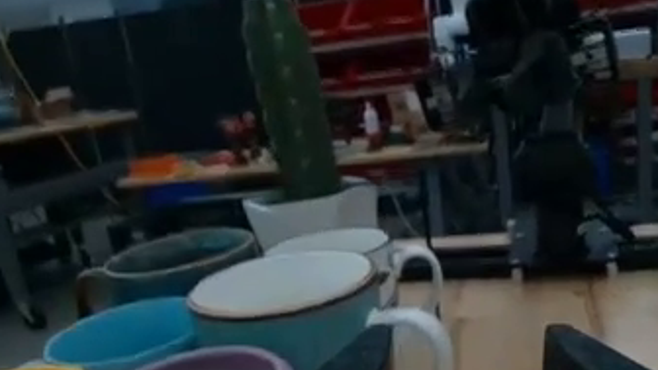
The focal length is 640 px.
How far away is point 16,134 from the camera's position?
382.9 cm

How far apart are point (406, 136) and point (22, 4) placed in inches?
145.63

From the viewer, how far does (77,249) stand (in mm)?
4017

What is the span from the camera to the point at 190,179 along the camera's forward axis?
3.324m

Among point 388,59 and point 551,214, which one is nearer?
point 551,214

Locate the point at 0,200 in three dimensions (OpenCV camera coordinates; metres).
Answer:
(-1.773, 0.100, 3.755)

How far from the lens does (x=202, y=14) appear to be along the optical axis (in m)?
4.658

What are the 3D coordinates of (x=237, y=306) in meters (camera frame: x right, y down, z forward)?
(-0.040, 0.055, 0.289)

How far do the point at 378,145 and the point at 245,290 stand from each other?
3313mm

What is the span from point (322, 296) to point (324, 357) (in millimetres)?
27

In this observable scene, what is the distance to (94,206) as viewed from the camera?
4.089 m

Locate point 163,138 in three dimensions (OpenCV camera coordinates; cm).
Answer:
(-113.0, -31.4, 468.9)

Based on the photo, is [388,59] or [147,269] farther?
[388,59]

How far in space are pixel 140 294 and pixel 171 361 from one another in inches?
5.17

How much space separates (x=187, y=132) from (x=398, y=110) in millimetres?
1649

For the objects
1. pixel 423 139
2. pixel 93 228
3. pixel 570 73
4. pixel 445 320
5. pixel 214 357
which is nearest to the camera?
pixel 214 357

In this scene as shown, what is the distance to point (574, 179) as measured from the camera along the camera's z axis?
68.3cm

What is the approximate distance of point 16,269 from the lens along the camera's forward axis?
369.4cm

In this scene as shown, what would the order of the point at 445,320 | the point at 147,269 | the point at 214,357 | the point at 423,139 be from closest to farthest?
the point at 214,357 < the point at 147,269 < the point at 445,320 < the point at 423,139

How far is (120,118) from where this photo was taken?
4.388 metres

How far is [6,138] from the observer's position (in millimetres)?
3787

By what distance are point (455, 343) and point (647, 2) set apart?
399.2 cm

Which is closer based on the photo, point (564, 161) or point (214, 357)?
point (214, 357)
